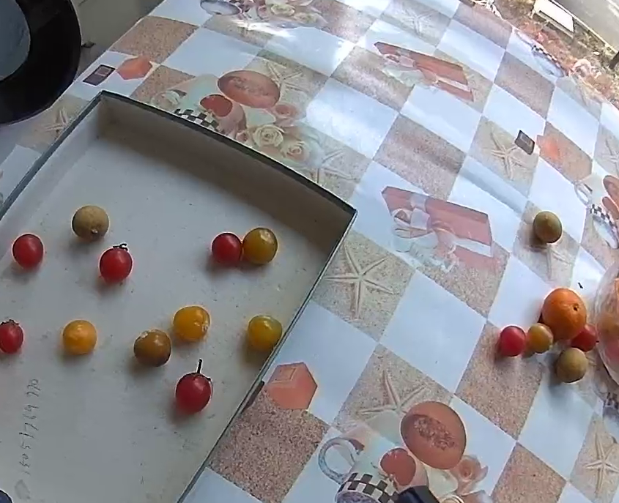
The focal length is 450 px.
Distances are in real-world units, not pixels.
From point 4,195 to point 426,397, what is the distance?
1.145 ft

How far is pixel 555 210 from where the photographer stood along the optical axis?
373mm

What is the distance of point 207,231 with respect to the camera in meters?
0.30

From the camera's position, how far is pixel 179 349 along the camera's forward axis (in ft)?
0.88

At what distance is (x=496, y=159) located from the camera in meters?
0.38

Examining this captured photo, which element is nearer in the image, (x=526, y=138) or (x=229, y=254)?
(x=229, y=254)

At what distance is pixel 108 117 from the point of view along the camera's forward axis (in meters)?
0.32

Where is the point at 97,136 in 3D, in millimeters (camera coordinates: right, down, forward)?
(-160, -99, 324)

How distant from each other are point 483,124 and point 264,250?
255 mm

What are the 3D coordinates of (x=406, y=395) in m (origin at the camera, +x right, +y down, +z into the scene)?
(0.067, 0.092, 0.286)

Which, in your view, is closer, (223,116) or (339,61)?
(223,116)

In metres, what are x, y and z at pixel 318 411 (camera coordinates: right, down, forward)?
(0.007, 0.099, 0.272)

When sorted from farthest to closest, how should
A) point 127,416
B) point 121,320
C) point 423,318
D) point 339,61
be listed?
point 339,61 > point 423,318 > point 121,320 > point 127,416

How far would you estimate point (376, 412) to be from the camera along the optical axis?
278 millimetres

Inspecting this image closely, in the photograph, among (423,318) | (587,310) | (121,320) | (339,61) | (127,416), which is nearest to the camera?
(127,416)

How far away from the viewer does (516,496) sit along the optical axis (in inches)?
10.70

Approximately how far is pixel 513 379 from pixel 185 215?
0.871 feet

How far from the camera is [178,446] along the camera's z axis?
0.802 feet

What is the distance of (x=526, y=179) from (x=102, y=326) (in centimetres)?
37.2

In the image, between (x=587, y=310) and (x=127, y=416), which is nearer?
(x=127, y=416)

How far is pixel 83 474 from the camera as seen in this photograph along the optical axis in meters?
0.23

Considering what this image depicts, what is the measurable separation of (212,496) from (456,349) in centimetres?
19.5

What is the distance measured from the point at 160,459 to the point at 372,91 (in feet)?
1.11
